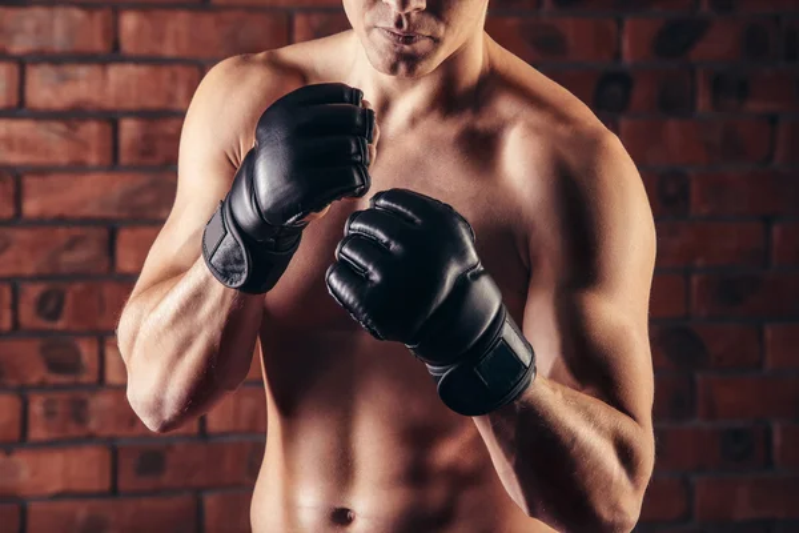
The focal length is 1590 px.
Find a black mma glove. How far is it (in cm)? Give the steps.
Position in the image: (433, 299)
Edges: (361, 211), (510, 400)
Apparent span = sqrt((510 - 361)**2 + (400 - 211)**2) = 241 px
Real span ~ 20.3 cm
Distance from the camera = focal length * real span / apparent span = 1590 * 20.3 / 241 = 133.9 cm
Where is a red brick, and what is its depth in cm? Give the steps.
Position in the image: (109, 87)
Edges: (25, 87), (196, 85)
Apparent span = sqrt((196 - 25)**2 + (87 - 85)**2) = 171 px
Real span ~ 22.3 cm
Distance from the camera = focal length * real span / apparent span = 1590 * 22.3 / 171 = 207.4 cm
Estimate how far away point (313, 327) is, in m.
1.545
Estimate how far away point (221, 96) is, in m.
1.588
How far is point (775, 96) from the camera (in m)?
2.187
